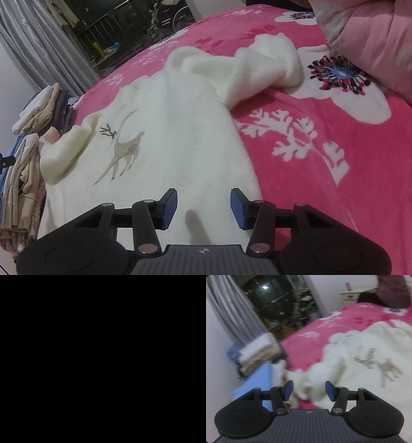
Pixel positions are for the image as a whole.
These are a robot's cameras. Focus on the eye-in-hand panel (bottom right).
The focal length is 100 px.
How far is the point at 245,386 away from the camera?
23.3 centimetres

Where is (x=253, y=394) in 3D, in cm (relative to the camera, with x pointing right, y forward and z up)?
(-5.6, 8.1, -3.5)

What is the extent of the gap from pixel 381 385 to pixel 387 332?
216mm

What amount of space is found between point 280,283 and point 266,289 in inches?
19.70

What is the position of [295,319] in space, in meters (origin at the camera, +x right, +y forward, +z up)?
(-0.339, 2.230, 0.993)

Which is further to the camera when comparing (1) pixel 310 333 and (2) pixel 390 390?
(1) pixel 310 333

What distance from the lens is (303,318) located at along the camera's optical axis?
7.058 feet

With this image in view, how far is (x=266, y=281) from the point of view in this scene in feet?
7.235

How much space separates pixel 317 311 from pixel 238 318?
1.600 metres

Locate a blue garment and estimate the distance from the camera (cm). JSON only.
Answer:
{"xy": [257, 379], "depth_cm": 23.1}

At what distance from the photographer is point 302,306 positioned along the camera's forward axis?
199.1 centimetres

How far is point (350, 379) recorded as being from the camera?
0.286 metres

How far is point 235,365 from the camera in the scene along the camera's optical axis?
1.200m

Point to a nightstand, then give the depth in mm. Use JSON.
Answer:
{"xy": [351, 295], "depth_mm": 1170}

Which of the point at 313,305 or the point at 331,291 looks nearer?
the point at 331,291

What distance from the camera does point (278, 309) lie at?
108.35 inches

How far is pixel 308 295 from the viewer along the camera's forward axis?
1805 mm

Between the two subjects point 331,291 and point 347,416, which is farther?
point 331,291

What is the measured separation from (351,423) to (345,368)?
287 millimetres
